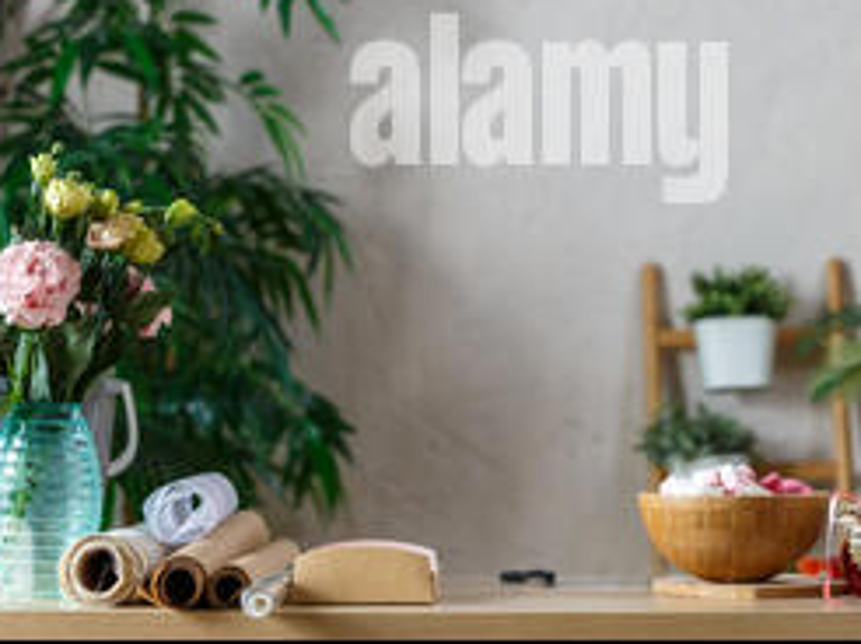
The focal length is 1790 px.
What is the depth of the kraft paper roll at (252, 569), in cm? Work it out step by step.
Endpoints: (208, 603), (291, 540)
Actual size ≈ 9.7 cm
Size in pixels = √((291 - 208)² + (603 - 540)²) = 104 px
Distance = focal length · actual size / size in pixels = 1790 · 9.7 / 104 = 167.0 cm
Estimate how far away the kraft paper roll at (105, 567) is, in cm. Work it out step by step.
Endpoints: (60, 561), (164, 560)
Actual size ≈ 9.7 cm
Size in pixels = √((164 - 60)² + (561 - 560)²) = 104 px
Distance = focal length · actual size / size in pixels = 1790 · 9.7 / 104 = 167.0 cm
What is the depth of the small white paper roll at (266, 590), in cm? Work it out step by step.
Endpoints: (238, 607), (293, 582)
Actual size ≈ 5.5 cm
Size in pixels = √((293 - 238)² + (607 - 582)²) = 60 px
Distance = focal length · actual size / size in pixels = 1790 · 5.5 / 60 = 164.1 cm
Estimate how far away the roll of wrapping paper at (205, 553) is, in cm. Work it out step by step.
Endpoints: (156, 603), (256, 512)
Actual size ≈ 12.6 cm
Size in pixels = √((256 - 156)² + (603 - 512)²) = 135 px
Distance = focal length · actual size / size in pixels = 1790 · 12.6 / 135 = 167.1 cm
